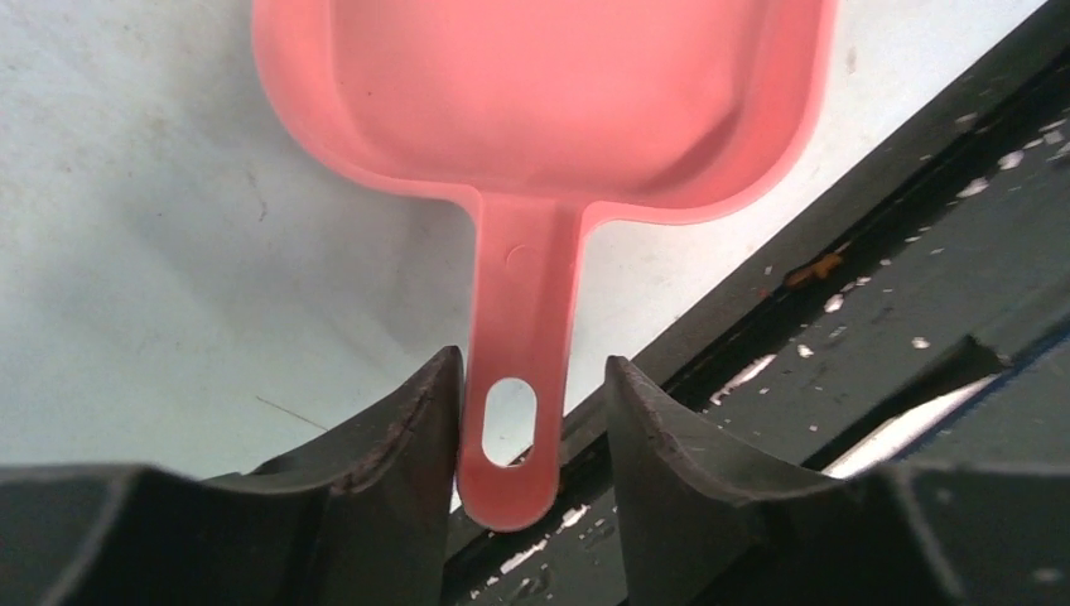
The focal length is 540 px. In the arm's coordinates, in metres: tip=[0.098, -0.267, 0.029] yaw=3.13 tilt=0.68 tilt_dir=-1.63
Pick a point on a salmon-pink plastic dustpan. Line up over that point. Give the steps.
Salmon-pink plastic dustpan: at (569, 114)
Where the gripper would land: (532, 369)
Error right in the image ≈ 0.012 m
Error up in the image ≈ 0.070 m
Image right, in the arm's axes = (cos(yaw), sin(yaw)) = (cos(3.13), sin(3.13)) = (-1.000, 0.012)
Image up, in the arm's axes = (-sin(yaw), cos(yaw)) = (-0.012, -1.000)
Move = error right × image right + error up × image up = 0.012 × (-1.000, 0.012) + 0.070 × (-0.012, -1.000) = (-0.013, -0.070) m
Target = tip + move = (0.098, -0.267) + (-0.013, -0.070) = (0.085, -0.337) m
Length of the move = √((-0.013)² + (-0.070)²) = 0.071 m
Lined up before moving (within 0.02 m)? 0.071 ≥ 0.02, so no
